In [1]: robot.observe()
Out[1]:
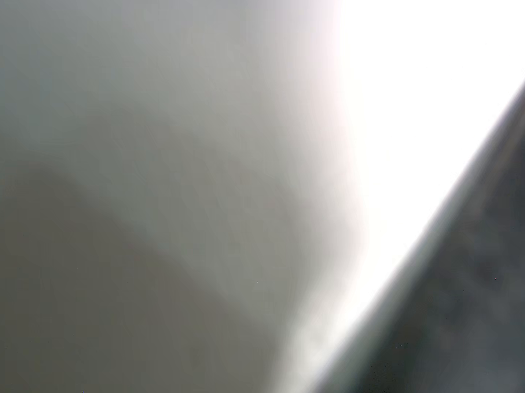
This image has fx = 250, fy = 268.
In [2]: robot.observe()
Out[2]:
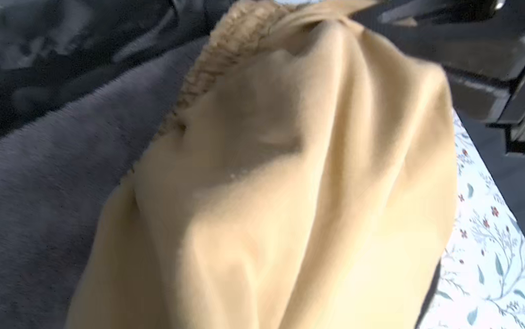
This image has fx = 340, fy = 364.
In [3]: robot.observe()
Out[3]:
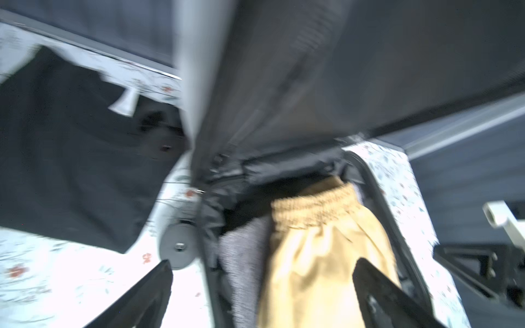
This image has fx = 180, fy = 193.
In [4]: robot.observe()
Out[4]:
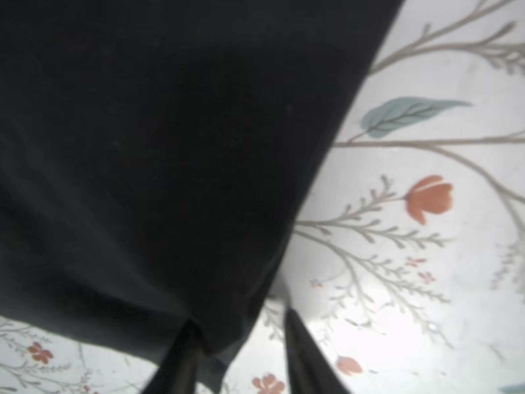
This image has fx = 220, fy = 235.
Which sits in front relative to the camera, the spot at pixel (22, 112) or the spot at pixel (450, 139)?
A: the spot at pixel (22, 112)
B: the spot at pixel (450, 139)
A
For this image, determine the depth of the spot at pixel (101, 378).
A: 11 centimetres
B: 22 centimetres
A
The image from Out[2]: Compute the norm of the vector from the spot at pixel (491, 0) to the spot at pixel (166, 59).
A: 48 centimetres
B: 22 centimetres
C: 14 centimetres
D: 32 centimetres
B
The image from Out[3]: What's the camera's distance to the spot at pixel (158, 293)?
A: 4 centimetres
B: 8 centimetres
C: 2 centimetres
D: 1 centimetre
B
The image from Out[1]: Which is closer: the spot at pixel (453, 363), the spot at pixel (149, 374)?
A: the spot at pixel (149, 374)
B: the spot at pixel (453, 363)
A
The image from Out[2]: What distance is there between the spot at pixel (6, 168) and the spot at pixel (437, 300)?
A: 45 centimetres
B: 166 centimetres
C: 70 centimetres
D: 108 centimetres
A
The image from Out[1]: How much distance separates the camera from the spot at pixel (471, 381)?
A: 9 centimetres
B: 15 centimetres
A
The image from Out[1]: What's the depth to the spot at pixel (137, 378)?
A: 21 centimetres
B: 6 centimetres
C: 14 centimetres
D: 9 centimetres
B
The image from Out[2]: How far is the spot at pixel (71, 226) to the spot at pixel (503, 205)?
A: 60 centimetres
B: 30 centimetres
A
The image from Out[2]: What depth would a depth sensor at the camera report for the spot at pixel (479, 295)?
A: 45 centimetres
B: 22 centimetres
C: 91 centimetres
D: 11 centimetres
A
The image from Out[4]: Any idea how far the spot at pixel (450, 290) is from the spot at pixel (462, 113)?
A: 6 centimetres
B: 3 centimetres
A
